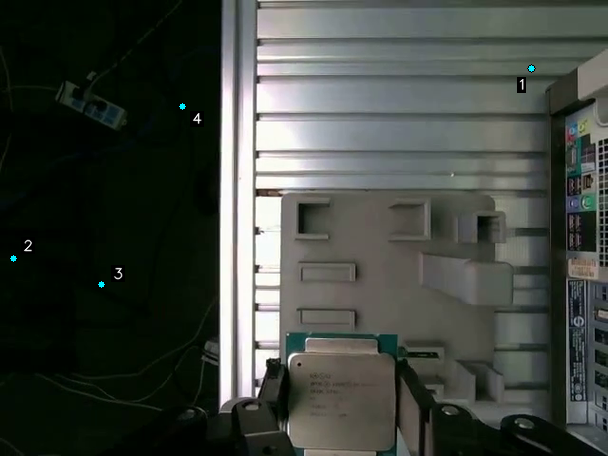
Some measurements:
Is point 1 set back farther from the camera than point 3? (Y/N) N
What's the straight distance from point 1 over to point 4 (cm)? 107cm
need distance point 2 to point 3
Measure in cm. 31cm
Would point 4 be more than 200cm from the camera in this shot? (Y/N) N
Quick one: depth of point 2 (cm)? 124cm
